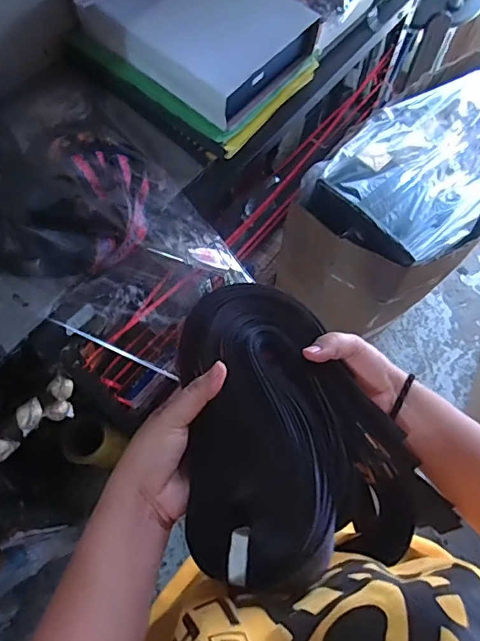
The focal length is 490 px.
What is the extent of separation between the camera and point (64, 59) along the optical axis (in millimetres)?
723

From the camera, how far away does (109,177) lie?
608 millimetres

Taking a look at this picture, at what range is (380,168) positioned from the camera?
865 mm

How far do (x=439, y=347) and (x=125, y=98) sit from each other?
1109 millimetres

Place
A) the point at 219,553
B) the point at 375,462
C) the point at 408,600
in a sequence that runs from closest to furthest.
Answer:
1. the point at 408,600
2. the point at 219,553
3. the point at 375,462

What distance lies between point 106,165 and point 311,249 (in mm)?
472

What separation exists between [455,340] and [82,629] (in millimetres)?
1347

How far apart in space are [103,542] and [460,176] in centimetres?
85.9

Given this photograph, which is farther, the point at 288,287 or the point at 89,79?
the point at 288,287

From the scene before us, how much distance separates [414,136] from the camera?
907 mm

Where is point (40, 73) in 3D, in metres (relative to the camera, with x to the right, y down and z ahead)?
(-0.301, -0.373, 0.711)

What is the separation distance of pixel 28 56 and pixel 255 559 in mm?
717

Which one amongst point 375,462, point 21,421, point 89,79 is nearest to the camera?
point 375,462

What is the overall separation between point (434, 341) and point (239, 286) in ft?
3.750

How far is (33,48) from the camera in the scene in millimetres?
685

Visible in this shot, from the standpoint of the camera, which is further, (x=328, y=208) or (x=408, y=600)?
(x=328, y=208)

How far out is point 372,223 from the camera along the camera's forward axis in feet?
2.708

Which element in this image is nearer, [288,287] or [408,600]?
[408,600]

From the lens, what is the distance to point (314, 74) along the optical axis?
0.755 metres

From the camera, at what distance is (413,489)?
0.415 m

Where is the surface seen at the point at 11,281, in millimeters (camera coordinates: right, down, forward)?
(-280, -49, 594)

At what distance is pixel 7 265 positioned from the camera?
0.590 m

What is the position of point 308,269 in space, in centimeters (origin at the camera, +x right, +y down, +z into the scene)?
(14.2, -10.8, 101.6)
